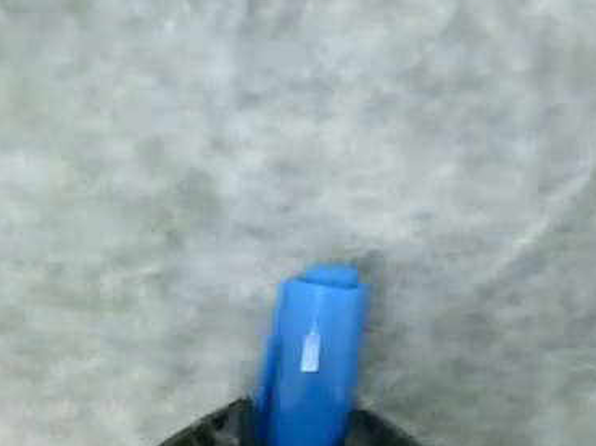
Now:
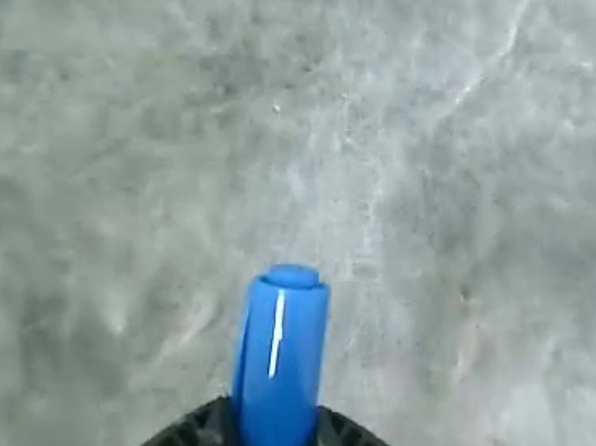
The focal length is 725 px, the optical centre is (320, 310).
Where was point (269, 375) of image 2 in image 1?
moved
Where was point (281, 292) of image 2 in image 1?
moved
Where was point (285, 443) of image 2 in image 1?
moved
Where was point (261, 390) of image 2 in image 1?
moved
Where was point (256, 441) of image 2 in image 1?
moved
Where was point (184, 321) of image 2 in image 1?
out of view
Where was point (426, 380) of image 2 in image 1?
out of view
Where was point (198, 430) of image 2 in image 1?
on the gripper
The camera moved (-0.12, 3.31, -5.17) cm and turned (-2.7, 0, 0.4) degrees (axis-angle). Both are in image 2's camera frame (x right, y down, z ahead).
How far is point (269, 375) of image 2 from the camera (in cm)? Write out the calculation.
Same point in image 1: it moved, so can't triangulate
Estimated depth ≈ 12.4 cm
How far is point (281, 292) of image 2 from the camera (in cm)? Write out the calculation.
Same point in image 1: it moved, so can't triangulate
Estimated depth ≈ 12.2 cm
